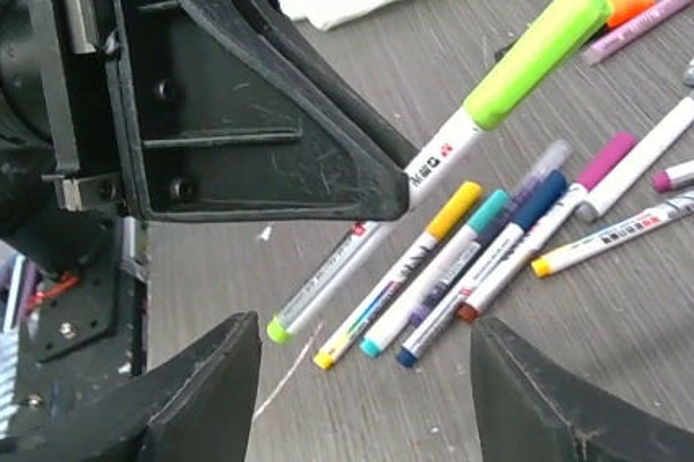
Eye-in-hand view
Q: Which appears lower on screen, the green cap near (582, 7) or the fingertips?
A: In the picture, the fingertips appear lower than the green cap near (582, 7).
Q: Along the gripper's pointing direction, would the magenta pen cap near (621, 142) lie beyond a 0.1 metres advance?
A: yes
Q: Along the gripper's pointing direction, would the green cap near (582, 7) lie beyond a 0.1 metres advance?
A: no
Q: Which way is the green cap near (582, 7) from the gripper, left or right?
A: Pretty sure it's right.
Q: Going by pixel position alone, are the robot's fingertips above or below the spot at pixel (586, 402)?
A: The robot's fingertips appear above the spot at pixel (586, 402) in the image.
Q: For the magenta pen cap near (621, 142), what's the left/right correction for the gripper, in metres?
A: That's 0.142 metres to the right.
